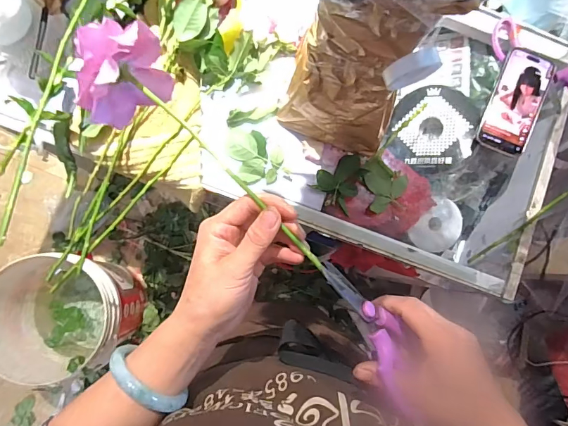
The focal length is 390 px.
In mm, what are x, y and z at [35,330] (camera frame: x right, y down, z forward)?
(-686, 328, 1106)

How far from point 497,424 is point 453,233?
1.264 ft

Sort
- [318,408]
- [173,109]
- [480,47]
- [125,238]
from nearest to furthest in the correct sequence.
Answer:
[318,408] → [173,109] → [480,47] → [125,238]

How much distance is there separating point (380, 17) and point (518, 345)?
95.1 cm

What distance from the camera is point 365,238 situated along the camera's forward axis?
1.768ft

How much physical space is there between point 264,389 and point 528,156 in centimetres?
54.2

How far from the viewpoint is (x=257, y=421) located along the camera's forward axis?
0.852 ft

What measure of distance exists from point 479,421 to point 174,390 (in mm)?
237

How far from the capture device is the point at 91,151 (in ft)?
1.784

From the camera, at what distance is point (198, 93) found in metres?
0.548

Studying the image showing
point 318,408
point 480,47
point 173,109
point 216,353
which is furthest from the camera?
point 480,47

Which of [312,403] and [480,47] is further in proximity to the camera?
[480,47]

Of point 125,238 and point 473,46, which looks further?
point 125,238

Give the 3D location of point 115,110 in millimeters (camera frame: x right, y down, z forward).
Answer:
(-133, -80, 320)

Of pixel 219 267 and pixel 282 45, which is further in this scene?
pixel 282 45

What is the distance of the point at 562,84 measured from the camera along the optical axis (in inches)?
22.91

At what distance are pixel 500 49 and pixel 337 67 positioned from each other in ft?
1.046

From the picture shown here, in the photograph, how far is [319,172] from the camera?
54.8cm

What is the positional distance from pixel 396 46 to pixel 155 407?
0.359m

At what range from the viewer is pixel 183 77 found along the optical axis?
1.774 feet

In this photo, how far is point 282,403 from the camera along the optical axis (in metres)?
0.311

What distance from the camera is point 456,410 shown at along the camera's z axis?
291mm

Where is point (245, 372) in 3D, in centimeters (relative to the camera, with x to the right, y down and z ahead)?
(-3.5, 14.8, 36.2)
